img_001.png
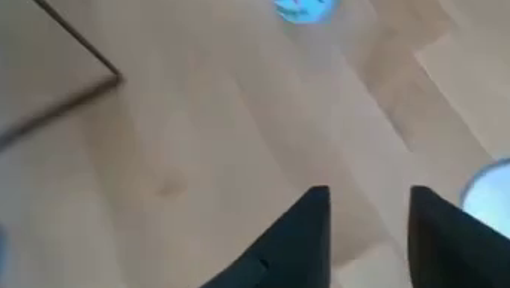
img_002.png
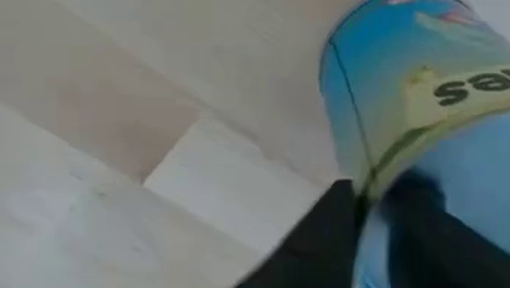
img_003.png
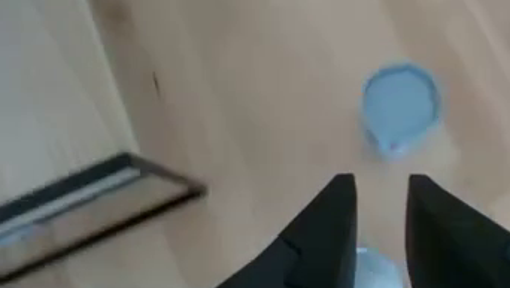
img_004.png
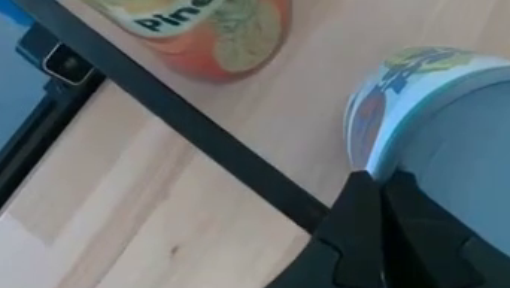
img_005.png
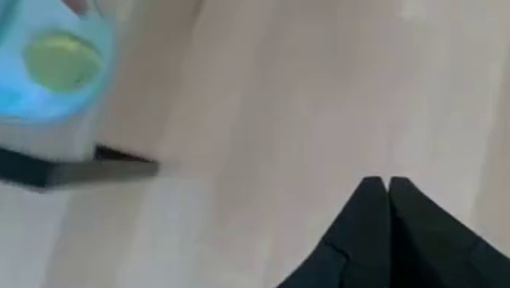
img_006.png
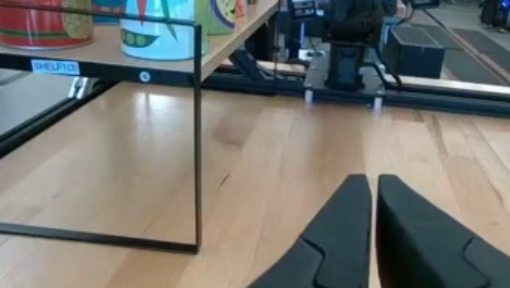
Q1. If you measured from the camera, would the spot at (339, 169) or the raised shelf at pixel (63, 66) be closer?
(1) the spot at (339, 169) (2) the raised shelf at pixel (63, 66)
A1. 2

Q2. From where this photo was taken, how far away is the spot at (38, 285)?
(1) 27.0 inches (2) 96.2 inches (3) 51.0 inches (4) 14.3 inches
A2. 4

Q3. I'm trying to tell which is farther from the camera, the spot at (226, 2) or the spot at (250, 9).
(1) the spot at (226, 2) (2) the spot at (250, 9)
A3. 2

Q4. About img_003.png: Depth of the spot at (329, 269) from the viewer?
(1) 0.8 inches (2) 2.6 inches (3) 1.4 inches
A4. 2

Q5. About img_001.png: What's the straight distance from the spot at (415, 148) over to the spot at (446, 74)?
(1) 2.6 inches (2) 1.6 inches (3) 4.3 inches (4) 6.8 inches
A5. 1

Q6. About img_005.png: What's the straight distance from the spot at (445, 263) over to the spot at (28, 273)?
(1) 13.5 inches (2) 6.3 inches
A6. 1

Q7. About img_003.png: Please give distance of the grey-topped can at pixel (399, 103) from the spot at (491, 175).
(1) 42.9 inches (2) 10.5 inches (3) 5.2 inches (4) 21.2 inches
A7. 3

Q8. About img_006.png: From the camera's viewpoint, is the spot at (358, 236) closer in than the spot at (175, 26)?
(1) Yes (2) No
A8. 1

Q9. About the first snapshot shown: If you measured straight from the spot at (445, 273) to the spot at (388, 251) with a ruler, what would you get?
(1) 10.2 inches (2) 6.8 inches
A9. 1

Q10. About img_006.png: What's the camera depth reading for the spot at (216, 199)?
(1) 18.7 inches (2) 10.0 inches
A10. 1

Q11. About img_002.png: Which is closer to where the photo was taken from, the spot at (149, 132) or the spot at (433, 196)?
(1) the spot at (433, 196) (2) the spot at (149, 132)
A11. 1

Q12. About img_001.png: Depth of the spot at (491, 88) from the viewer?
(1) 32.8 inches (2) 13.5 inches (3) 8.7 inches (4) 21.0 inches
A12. 2

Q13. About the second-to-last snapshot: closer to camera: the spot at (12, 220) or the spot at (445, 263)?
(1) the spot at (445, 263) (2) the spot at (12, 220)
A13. 1

